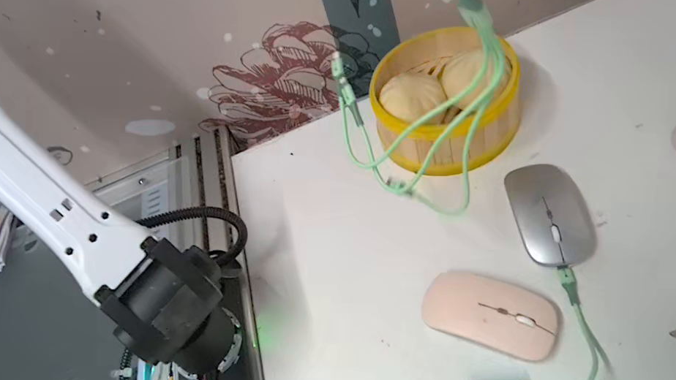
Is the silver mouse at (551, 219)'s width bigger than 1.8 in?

yes

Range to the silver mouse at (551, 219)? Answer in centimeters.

44.8 cm

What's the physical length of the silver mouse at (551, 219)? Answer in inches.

4.1 in

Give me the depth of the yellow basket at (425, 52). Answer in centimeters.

58.2 cm

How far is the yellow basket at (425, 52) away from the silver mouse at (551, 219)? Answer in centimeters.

23.9 cm

